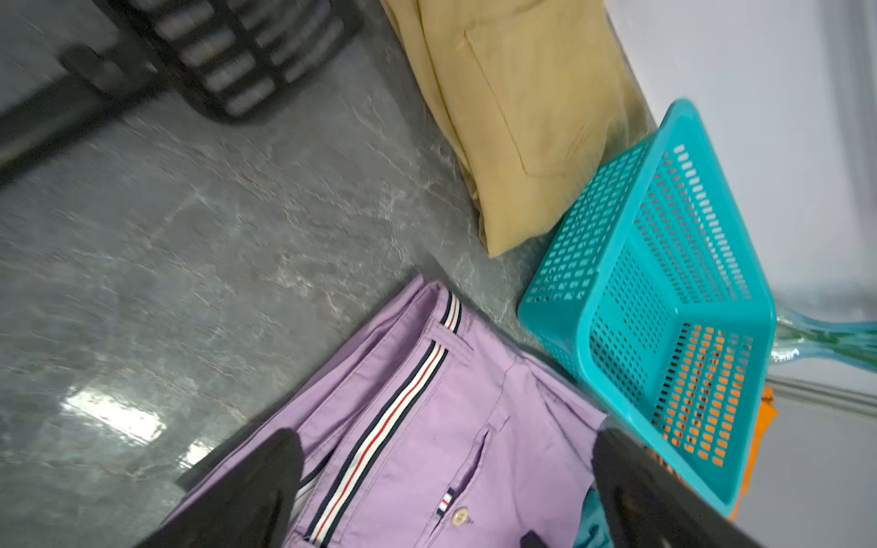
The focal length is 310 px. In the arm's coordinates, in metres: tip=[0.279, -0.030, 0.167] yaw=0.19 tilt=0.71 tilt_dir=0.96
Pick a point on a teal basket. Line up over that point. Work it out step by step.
Teal basket: at (647, 305)
Going straight down, the gripper lands at: (328, 343)
Offset right in the image ~ 0.427 m
Offset up in the image ~ 0.005 m
Image right, in the arm's axes = (cos(yaw), sin(yaw)) = (cos(0.19), sin(0.19)) = (0.982, 0.189)
Image up, in the arm's axes = (-sin(yaw), cos(yaw)) = (-0.189, 0.982)
Move = offset right * image right + offset up * image up = 0.427 * (0.982, 0.189) + 0.005 * (-0.189, 0.982) = (0.418, 0.086) m
New position = tip + move = (0.279, -0.030) + (0.418, 0.086) = (0.697, 0.056) m
Length of the move = sqrt(0.418**2 + 0.086**2) = 0.427 m
Lined up already (within 0.02 m)? 0.427 >= 0.02, so no
